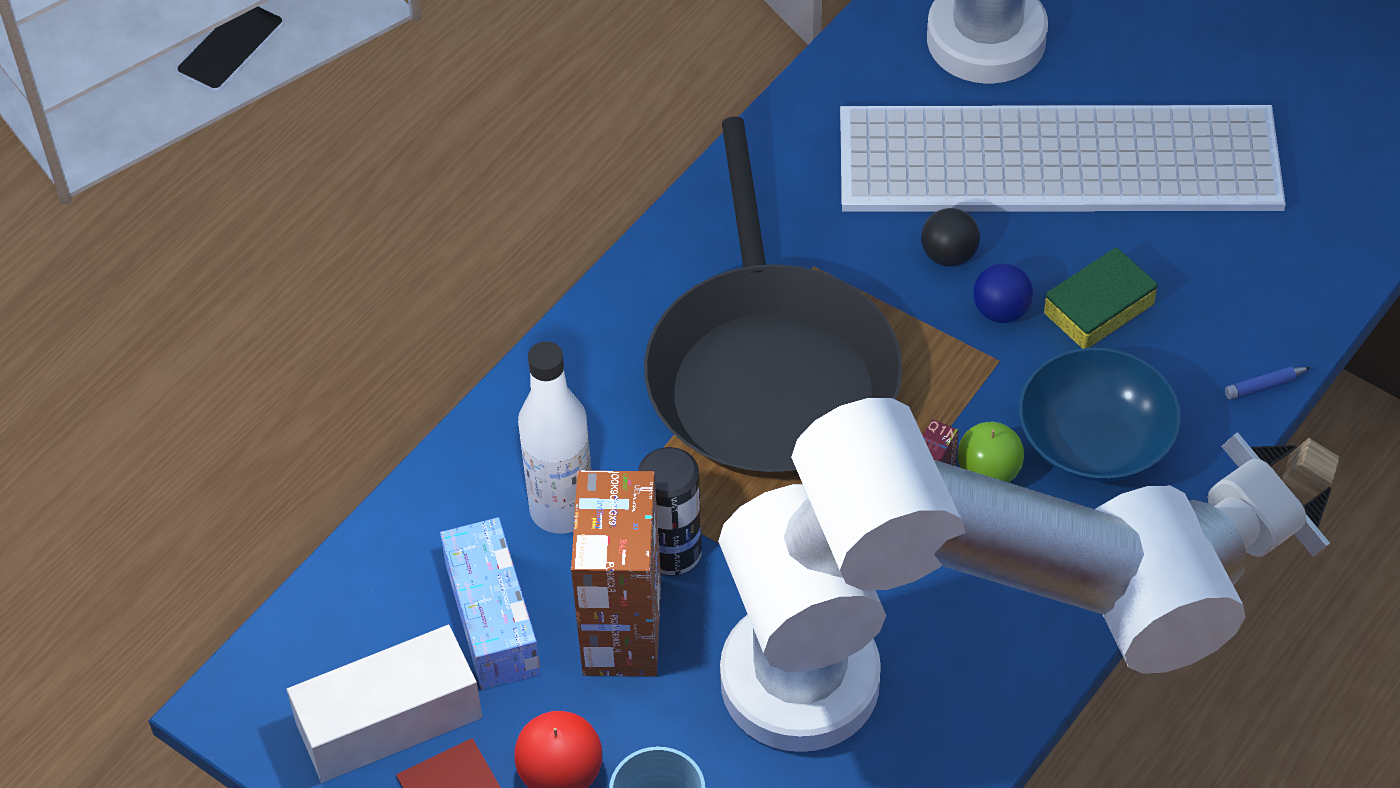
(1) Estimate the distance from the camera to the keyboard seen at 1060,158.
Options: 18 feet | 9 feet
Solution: 9 feet
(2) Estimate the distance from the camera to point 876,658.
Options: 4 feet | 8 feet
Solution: 8 feet
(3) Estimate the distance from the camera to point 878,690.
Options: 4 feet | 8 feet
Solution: 8 feet
